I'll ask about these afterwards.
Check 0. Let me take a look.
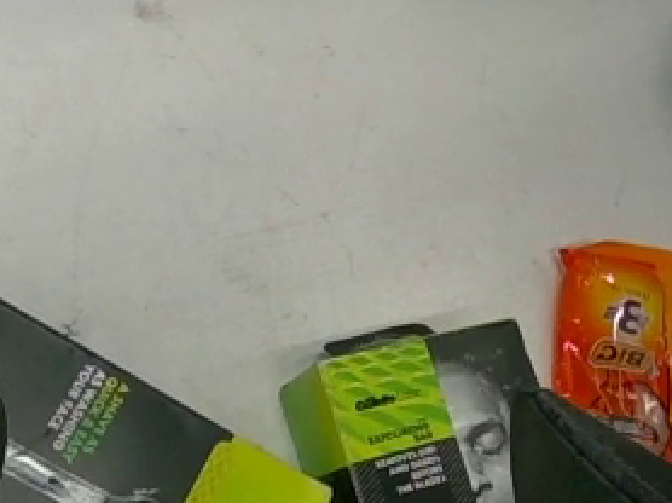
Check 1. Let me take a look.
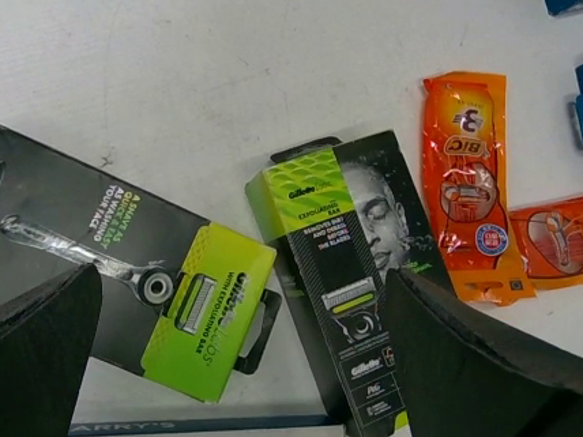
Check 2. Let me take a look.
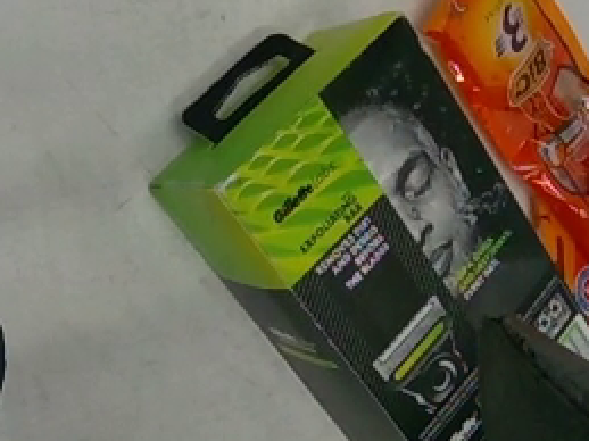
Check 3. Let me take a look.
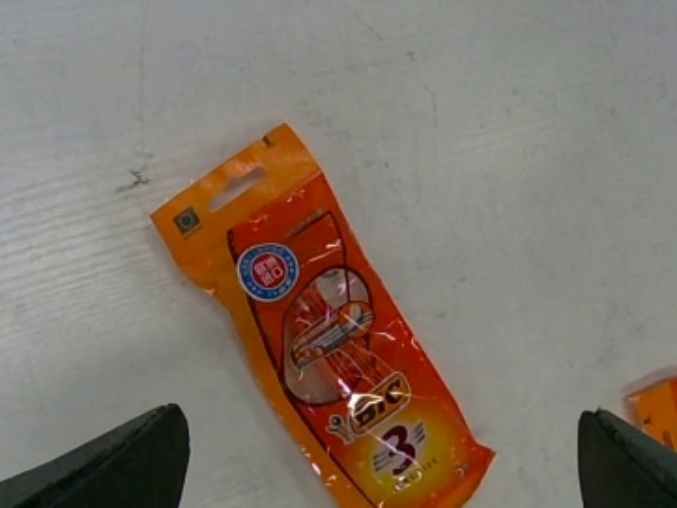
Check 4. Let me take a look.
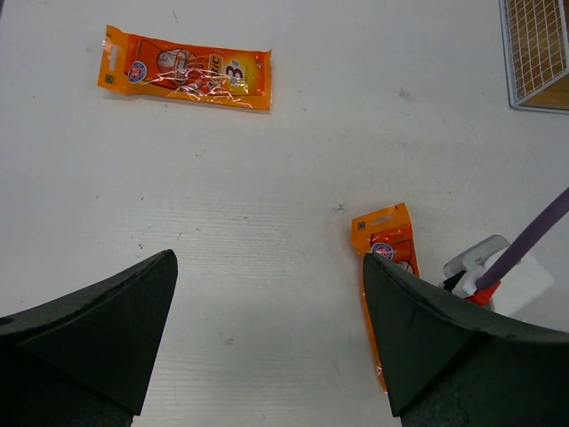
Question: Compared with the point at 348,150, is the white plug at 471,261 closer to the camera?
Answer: Yes

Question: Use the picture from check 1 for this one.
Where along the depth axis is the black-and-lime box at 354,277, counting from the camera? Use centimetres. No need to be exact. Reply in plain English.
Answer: Close to 34 cm.

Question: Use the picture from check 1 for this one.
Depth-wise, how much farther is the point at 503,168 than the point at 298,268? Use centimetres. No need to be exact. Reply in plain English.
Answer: The point at 503,168 sits 11 cm further back.

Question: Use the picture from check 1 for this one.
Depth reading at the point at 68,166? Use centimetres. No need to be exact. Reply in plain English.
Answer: That's 30 cm.

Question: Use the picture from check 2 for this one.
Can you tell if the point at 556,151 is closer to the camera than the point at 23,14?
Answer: No

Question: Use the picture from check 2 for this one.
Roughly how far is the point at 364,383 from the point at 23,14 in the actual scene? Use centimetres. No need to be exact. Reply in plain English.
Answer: Looks like 17 cm.

